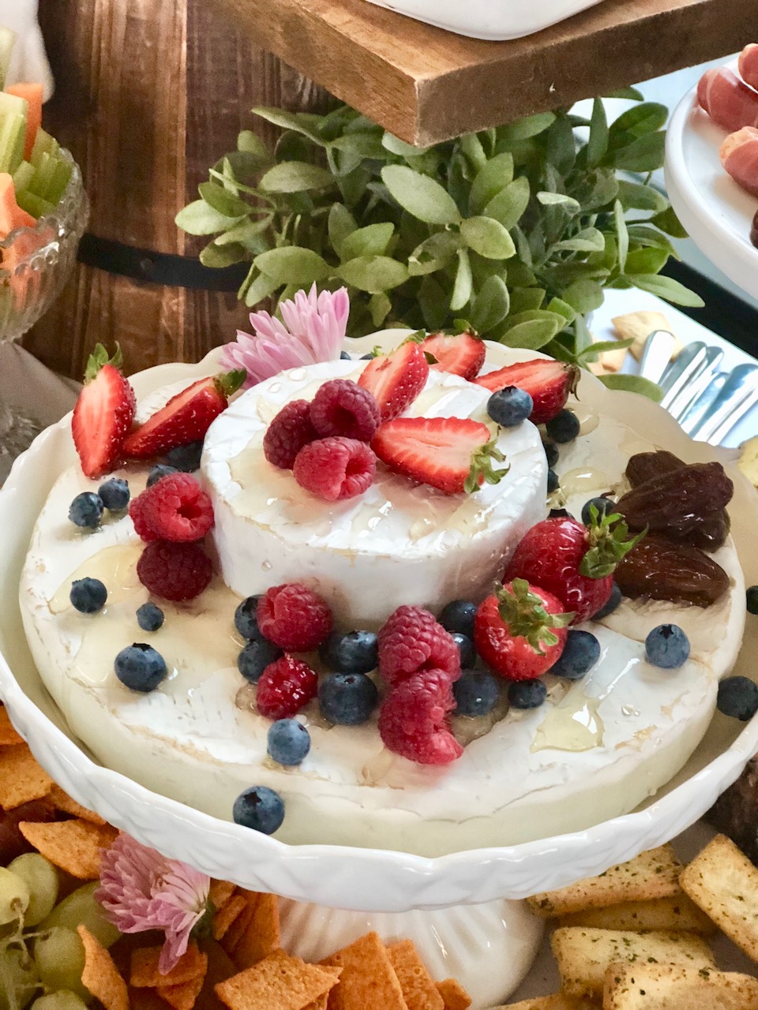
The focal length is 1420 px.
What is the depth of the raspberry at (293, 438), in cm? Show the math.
Edge pixels: (310, 403), (265, 457)
True size ~ 2.4 cm
Apparent size = sqrt((310 - 265)**2 + (457 - 403)**2) = 70 px
Distance from the camera = focal length * true size / apparent size = 1420 * 2.4 / 70 = 48.7 cm
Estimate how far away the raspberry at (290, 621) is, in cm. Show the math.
Edge pixels: (256, 617), (332, 617)
True size ~ 2.5 cm
Apparent size = 332 - 256 = 76 px
Distance from the camera = focal length * true size / apparent size = 1420 * 2.5 / 76 = 46.7 cm
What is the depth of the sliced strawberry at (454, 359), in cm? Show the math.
Edge pixels: (424, 350), (485, 350)
True size ~ 2.5 cm
Apparent size = 485 - 424 = 61 px
Distance from the camera = focal length * true size / apparent size = 1420 * 2.5 / 61 = 58.2 cm
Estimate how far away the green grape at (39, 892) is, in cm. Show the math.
Edge pixels: (23, 853), (42, 921)
True size ~ 2.7 cm
Apparent size = sqrt((42 - 23)**2 + (921 - 853)**2) = 71 px
Distance from the camera = focal length * true size / apparent size = 1420 * 2.7 / 71 = 54.0 cm
